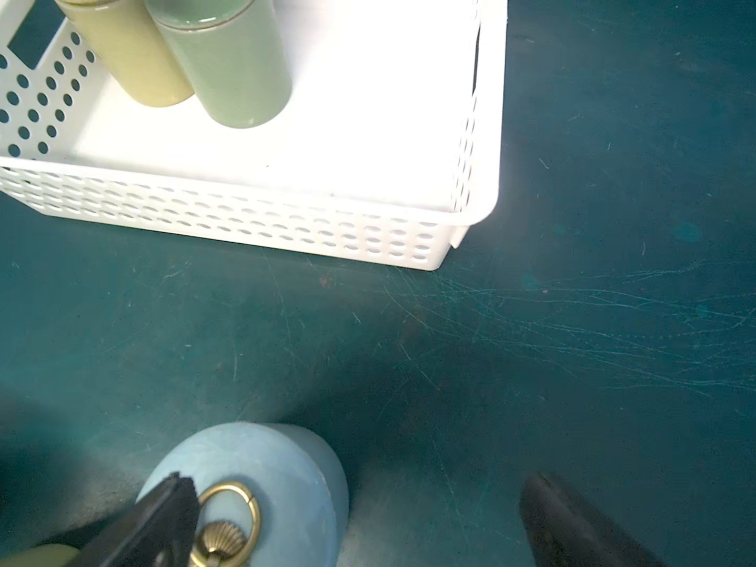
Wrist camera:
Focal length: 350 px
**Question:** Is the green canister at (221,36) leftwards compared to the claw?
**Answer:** yes

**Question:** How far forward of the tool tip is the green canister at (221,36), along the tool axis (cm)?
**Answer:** 21.0

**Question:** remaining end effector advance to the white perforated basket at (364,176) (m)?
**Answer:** 0.235

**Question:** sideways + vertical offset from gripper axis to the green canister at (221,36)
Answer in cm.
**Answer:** left: 8.6 / up: 12.9

